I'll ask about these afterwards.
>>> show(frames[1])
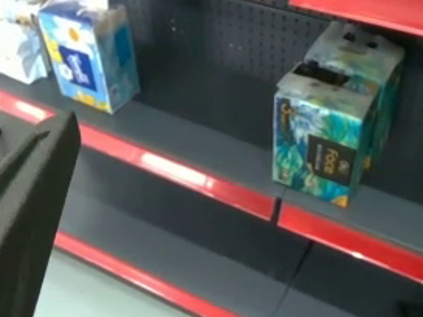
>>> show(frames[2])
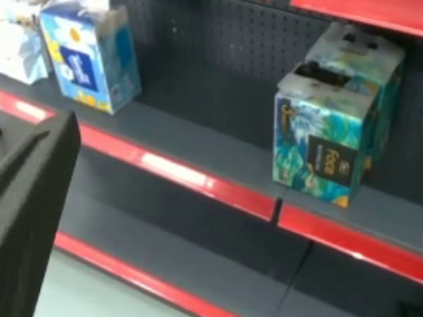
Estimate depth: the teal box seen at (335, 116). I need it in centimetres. about 67.8 centimeters
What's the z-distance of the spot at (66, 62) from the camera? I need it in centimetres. about 93.4 centimeters
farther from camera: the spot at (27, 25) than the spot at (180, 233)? no
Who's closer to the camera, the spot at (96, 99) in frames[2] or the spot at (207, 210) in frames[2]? the spot at (96, 99) in frames[2]
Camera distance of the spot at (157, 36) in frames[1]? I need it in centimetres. about 108.2 centimeters
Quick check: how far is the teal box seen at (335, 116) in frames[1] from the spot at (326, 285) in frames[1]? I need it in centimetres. about 52.0 centimeters
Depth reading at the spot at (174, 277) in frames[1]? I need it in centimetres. about 110.6 centimeters
